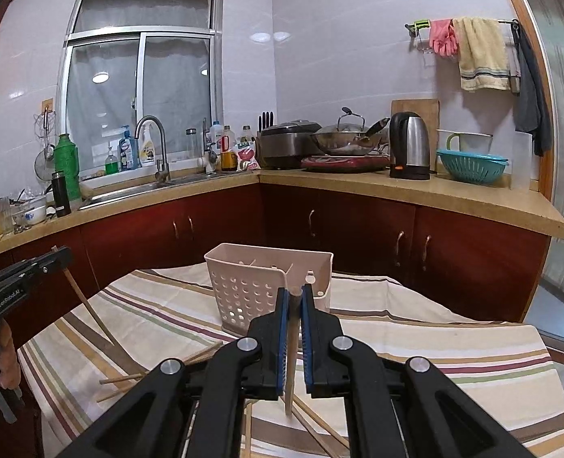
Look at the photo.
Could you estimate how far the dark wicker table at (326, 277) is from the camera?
dark wicker table not found
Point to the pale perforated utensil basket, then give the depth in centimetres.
(252, 289), 34.3 cm
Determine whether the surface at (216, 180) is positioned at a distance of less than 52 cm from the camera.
no
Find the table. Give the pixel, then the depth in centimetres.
(475, 350), 27.5 cm
